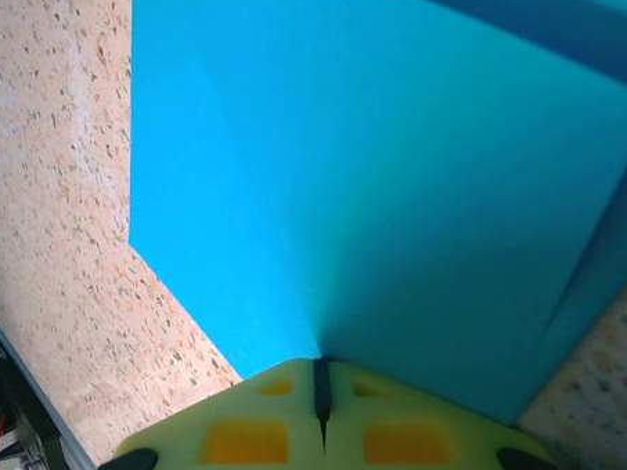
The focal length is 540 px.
<question>In the wrist camera image, does the gripper need to move up or down to point straight at the paper at (400, 170)? Format: JSON</question>
<answer>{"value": "up"}</answer>
